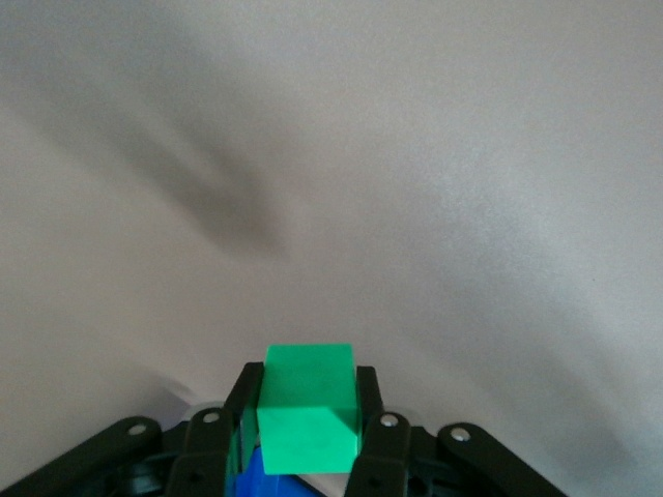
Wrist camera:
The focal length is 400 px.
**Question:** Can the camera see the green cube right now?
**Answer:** yep

